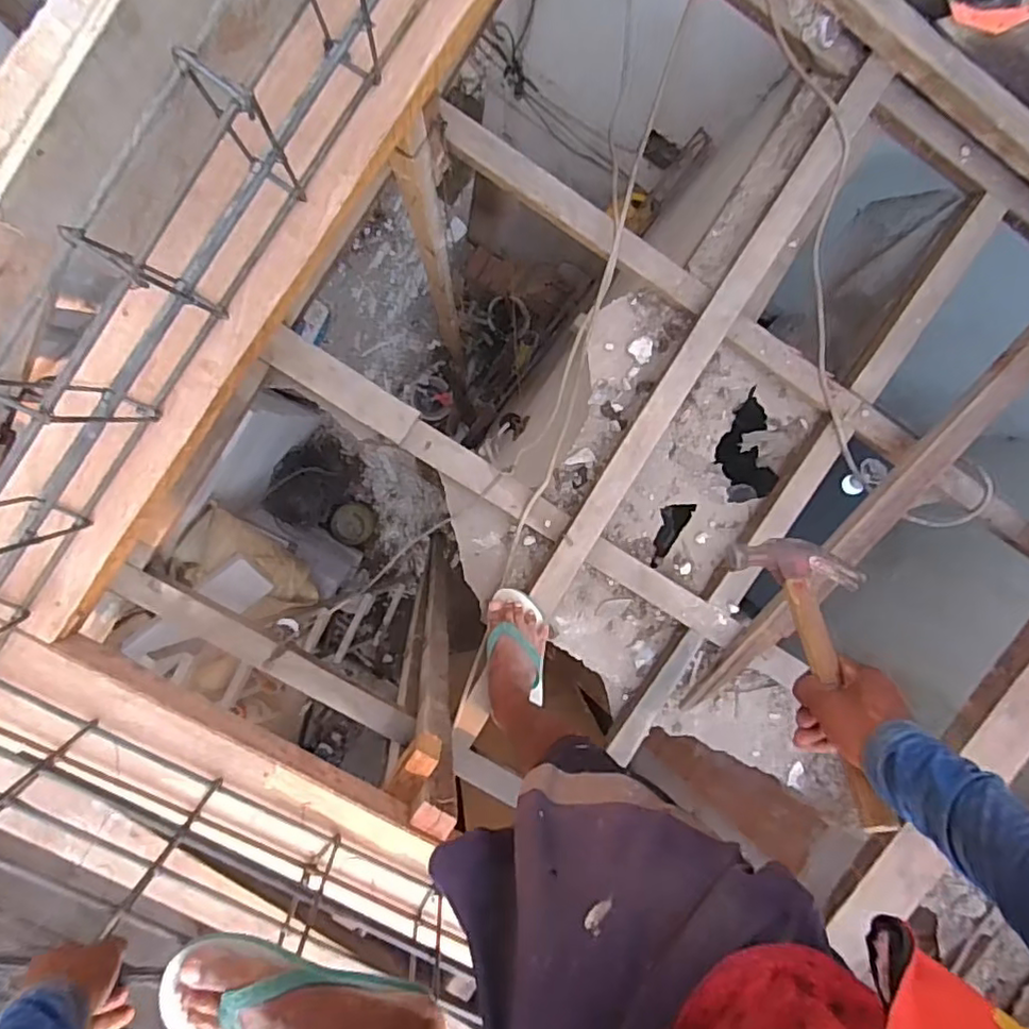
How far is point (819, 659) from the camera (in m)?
0.573
